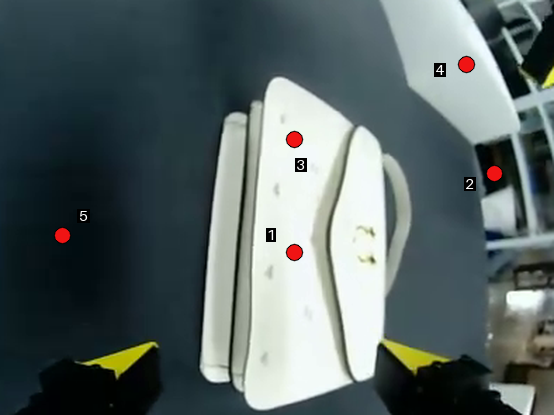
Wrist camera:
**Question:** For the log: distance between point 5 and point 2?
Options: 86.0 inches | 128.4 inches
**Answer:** 128.4 inches

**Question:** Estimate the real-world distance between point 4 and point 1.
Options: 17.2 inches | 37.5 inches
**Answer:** 17.2 inches

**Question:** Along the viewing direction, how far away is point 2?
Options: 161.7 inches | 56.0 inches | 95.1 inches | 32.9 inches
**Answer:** 95.1 inches

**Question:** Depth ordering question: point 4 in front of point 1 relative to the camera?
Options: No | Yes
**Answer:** No

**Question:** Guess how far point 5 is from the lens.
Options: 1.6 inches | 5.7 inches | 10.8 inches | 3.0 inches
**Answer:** 5.7 inches

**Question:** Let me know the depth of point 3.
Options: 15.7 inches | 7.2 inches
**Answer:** 7.2 inches

